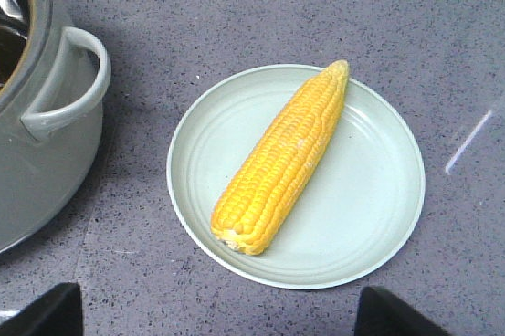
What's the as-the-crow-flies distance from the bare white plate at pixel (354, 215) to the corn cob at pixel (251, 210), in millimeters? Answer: They're about 92 millimeters apart.
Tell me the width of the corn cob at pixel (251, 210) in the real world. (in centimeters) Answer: I'd put it at 4.4 centimeters.
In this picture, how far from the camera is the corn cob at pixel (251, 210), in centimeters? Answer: Looks like 30.8 centimeters.
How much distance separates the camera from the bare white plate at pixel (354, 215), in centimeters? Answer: Roughly 35.1 centimeters from the viewpoint.
